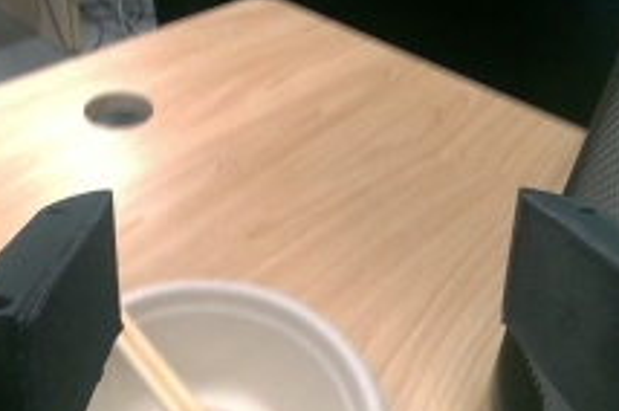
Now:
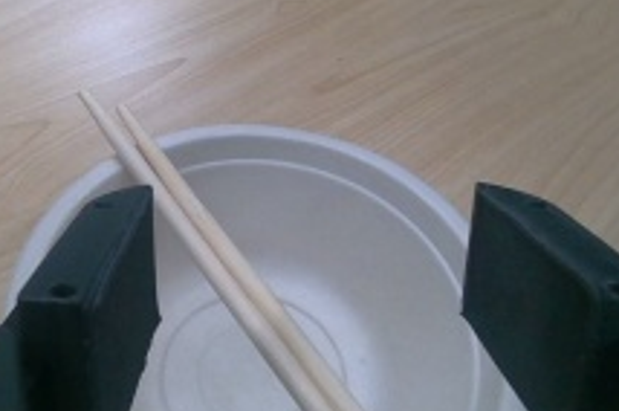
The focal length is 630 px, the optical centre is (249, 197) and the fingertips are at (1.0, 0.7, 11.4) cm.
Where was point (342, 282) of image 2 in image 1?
[267, 396]
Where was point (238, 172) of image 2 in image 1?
[182, 318]
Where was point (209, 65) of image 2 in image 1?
[161, 222]
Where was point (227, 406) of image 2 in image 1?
out of view
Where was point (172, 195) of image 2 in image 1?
[129, 341]
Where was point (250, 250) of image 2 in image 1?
[195, 376]
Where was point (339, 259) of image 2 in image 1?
[263, 378]
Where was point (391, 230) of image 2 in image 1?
[297, 355]
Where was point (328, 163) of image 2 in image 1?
[251, 305]
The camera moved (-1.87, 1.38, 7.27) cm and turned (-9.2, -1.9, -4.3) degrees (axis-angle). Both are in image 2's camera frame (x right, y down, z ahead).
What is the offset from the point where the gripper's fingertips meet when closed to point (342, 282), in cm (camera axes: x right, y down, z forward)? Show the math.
Match in image 1: (267, 396)
Lens distortion: small
With the camera's turn undone = (267, 396) rotated by (9.2, 1.9, 4.3) degrees = (276, 291)
Shift in x = 276 - 342 = -66 px
Pixels from centre = 276 - 249 = 27 px
Depth = (focal length * move right - pixels from centre * move ahead) / shift = (630 * (-1.87) - 27 * 7.27) / (-66) = (-1178.1 - 196.29) / (-66) = -1374.39 / (-66) = 20.8 cm
Right of the camera = (x - centre x) * depth / focal length = (342 - 249) * 20.8 / 630 = 3.1 cm
Down from the camera = (y - centre y) * depth / focal length = (282 - 197) * 20.8 / 630 = 2.8 cm
Offset = (right, down, depth) - fingertips = (3.1, 2.8, 20.8) - (1.0, 0.7, 11.4) = (2.1, 2.1, 9.4) cm
Between the fingers? no
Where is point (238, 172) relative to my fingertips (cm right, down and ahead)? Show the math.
Match in image 1: (182, 318)
Lens distortion: small
With the camera's turn undone = (182, 318) rotated by (9.2, 1.9, 4.3) degrees = (199, 211)
Shift in x = 199 - 238 = -39 px
Pixels from centre = 199 - 249 = -50 px
Depth = (focal length * move right - pixels from centre * move ahead) / shift = (630 * (-1.87) - (-50) * 7.27) / (-39) = (-1178.1 - (-363.5)) / (-39) = -814.6 / (-39) = 20.9 cm
Right of the camera = (x - centre x) * depth / focal length = (238 - 249) * 20.9 / 630 = -0.4 cm
Down from the camera = (y - centre y) * depth / focal length = (172 - 197) * 20.9 / 630 = -0.8 cm
Offset = (right, down, depth) - fingertips = (-0.4, -0.8, 20.9) - (1.0, 0.7, 11.4) = (-1.4, -1.5, 9.5) cm
Between the fingers? no
